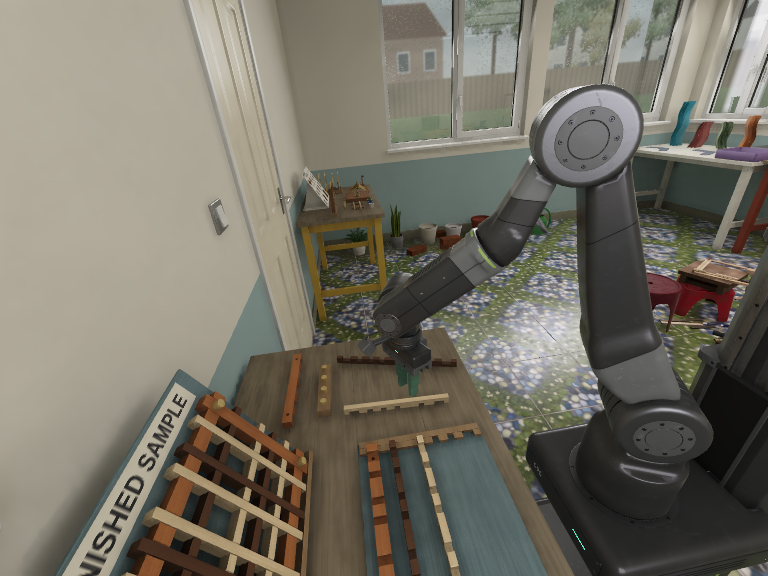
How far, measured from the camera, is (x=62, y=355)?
40.8 centimetres

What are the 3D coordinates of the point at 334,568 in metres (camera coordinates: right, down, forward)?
(-0.077, 0.435, 0.522)

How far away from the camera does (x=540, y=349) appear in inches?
83.92

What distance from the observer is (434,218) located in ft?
13.39

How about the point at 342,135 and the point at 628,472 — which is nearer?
the point at 628,472

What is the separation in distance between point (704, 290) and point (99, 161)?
3059 mm

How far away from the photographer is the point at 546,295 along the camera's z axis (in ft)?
8.85

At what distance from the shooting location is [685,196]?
158.67 inches

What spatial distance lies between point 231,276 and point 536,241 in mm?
3481

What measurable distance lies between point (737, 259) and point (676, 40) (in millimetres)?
2485

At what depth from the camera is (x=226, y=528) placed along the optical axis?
46.5 cm

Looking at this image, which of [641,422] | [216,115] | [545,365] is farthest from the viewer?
[545,365]

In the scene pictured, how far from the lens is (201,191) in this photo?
2.865ft

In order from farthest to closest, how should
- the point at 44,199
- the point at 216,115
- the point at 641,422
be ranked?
the point at 216,115
the point at 641,422
the point at 44,199

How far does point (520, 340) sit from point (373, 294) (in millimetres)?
1265

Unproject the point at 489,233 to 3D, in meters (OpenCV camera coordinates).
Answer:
(0.138, -0.072, 0.442)

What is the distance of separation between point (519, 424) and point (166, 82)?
1855 millimetres

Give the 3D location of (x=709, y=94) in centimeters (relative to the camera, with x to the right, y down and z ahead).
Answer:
(358.0, -212.8, 370.2)

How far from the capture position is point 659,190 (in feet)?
13.85

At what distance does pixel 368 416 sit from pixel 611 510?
475 mm

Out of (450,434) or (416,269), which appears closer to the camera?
(450,434)

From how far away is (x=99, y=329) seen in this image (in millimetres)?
471

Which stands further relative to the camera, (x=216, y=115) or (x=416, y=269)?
(x=416, y=269)
